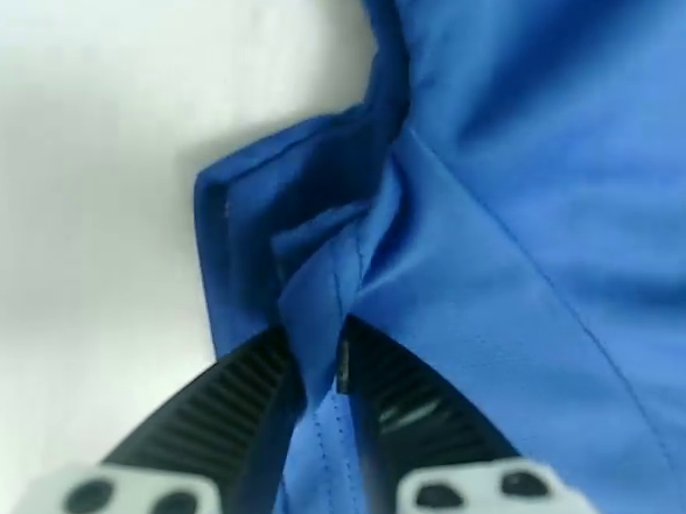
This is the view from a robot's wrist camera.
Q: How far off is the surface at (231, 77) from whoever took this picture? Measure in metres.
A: roughly 0.113 metres
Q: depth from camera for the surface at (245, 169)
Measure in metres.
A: roughly 0.118 metres
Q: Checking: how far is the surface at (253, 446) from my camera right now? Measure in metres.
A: roughly 0.088 metres
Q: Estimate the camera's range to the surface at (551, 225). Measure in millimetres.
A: roughly 132 millimetres
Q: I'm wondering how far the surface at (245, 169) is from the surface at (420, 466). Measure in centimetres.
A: roughly 7.2 centimetres
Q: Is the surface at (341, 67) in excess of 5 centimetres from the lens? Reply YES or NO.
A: YES
